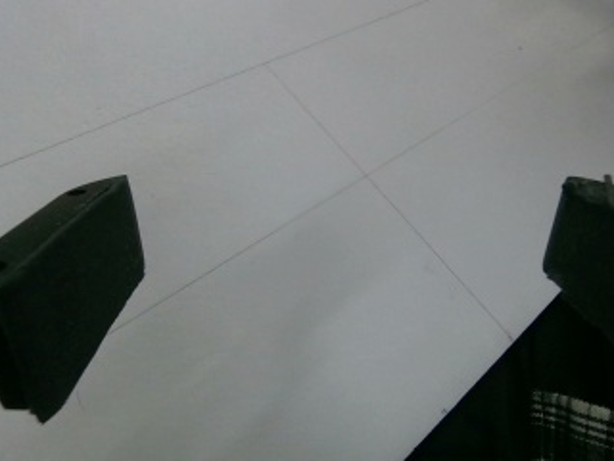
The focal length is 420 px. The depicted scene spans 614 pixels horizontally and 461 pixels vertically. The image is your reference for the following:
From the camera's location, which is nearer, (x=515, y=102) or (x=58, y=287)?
(x=58, y=287)

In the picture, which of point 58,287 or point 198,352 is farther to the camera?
point 198,352

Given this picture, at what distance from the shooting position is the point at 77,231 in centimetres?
6.8

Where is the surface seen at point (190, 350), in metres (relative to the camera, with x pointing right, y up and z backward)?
(-0.045, -0.047, -0.164)

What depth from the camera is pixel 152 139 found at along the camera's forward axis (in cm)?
20.6

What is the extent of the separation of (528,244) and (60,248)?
0.220 meters

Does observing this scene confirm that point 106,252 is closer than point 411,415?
Yes

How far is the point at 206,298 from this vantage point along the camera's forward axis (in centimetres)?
17.4

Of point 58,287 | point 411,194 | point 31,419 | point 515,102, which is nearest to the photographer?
point 58,287

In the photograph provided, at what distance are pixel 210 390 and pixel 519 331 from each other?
5.62 inches

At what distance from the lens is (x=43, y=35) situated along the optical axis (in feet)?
0.732

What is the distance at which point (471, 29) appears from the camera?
0.295m

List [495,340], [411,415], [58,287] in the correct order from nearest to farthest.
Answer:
1. [58,287]
2. [411,415]
3. [495,340]

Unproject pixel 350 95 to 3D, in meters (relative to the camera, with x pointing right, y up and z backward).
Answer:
(0.026, 0.080, -0.244)

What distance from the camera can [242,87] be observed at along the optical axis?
0.232 metres

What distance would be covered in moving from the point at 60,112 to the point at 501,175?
0.777ft

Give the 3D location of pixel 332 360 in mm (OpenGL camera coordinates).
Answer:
(11, -54, -172)

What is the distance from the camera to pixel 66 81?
0.696ft

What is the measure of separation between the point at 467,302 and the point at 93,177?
7.20 inches

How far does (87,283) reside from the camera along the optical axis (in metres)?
0.070

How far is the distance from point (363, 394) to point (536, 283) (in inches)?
4.33

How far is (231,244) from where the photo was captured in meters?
0.187

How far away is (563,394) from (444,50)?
0.721ft
